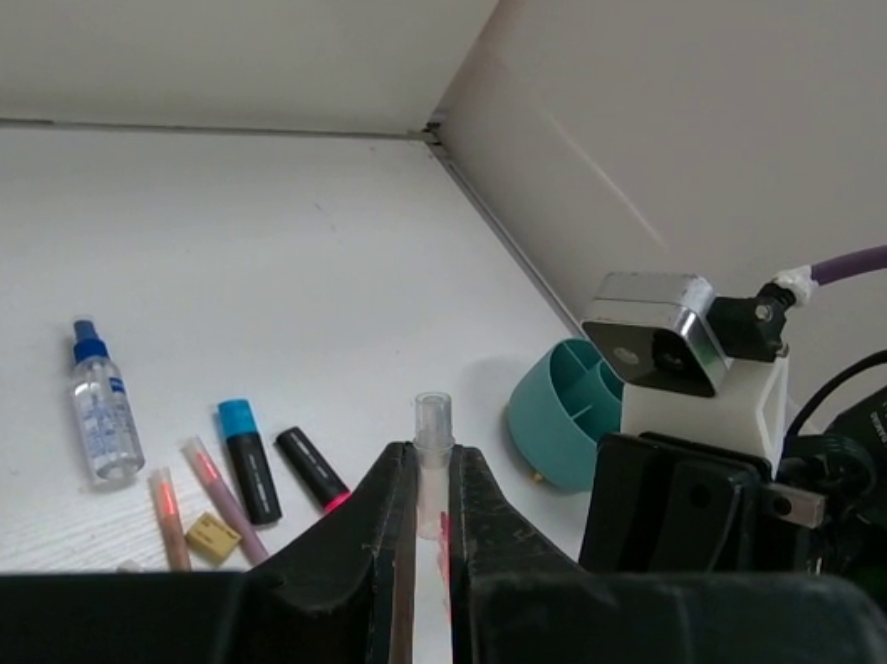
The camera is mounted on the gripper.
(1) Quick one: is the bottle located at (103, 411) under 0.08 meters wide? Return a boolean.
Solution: True
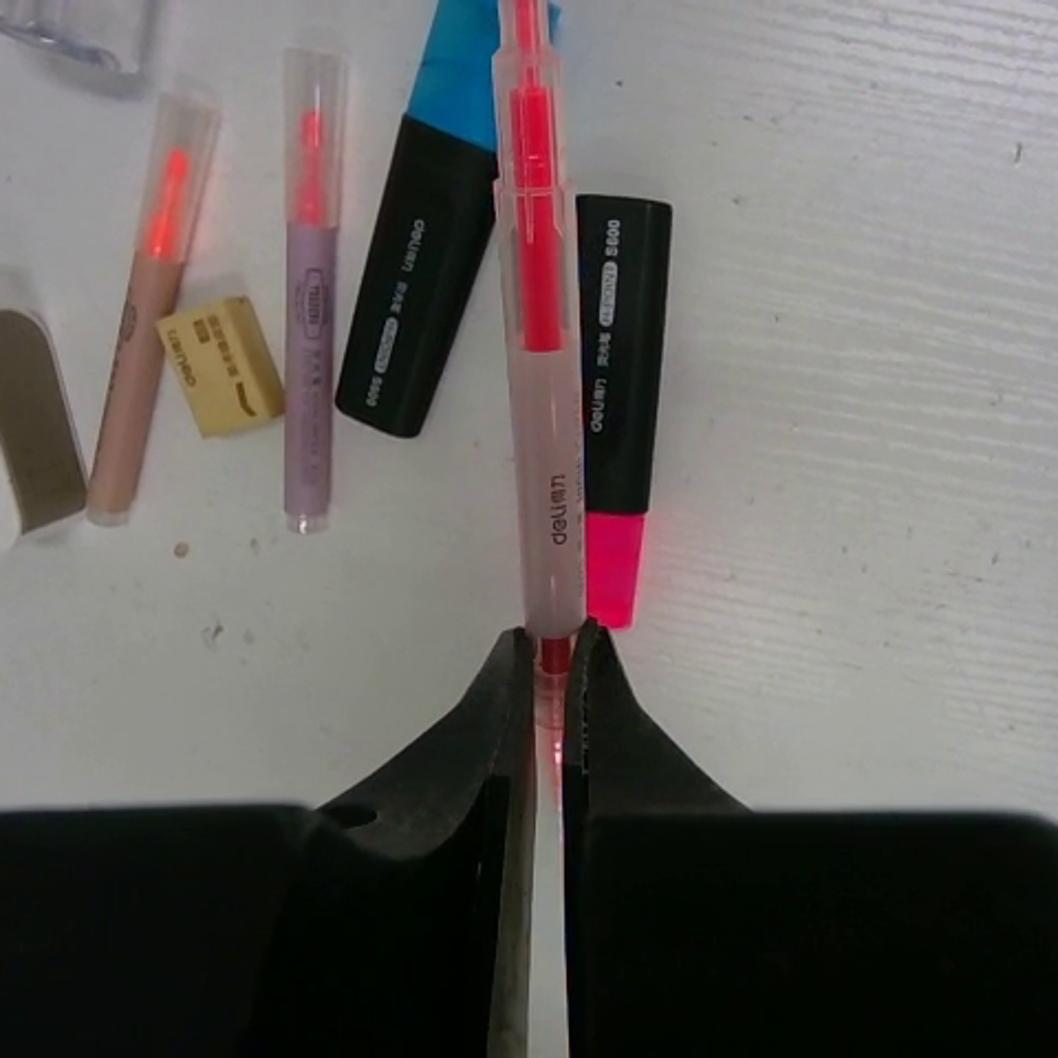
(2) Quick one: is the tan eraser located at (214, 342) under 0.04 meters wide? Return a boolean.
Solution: True
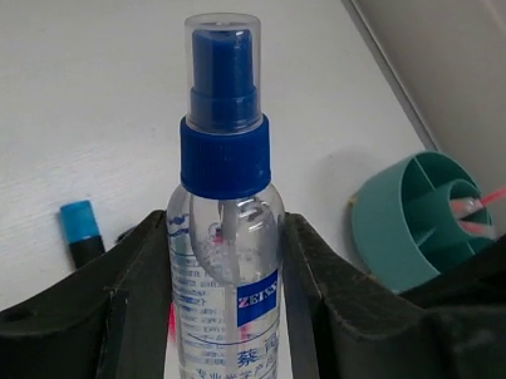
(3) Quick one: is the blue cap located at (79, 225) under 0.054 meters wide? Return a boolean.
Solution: True
